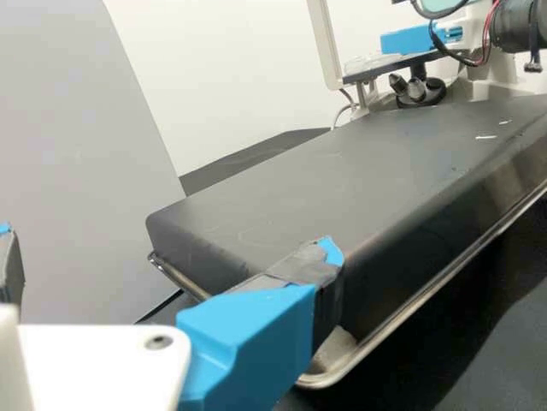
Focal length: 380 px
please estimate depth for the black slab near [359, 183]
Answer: 12.3 inches
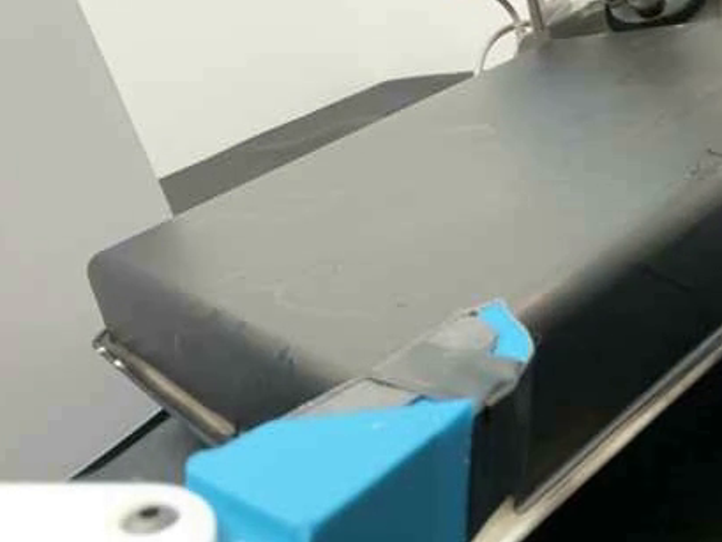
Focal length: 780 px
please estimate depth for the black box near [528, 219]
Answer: 10.9 inches
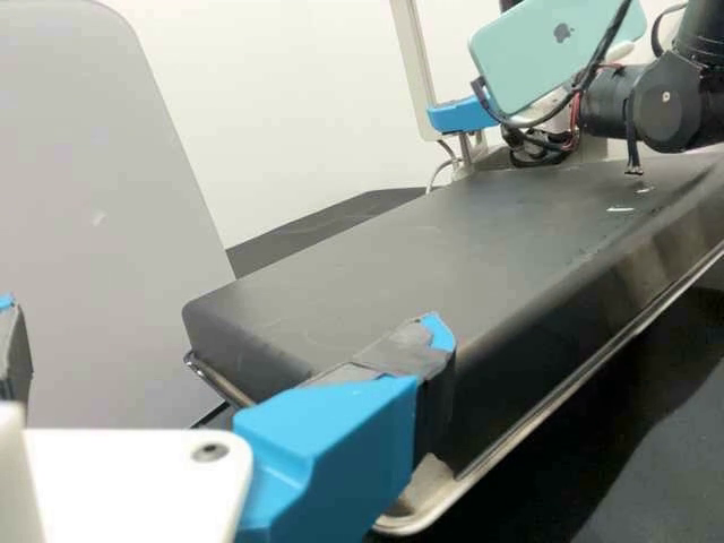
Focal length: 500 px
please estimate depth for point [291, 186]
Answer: 60.5 inches
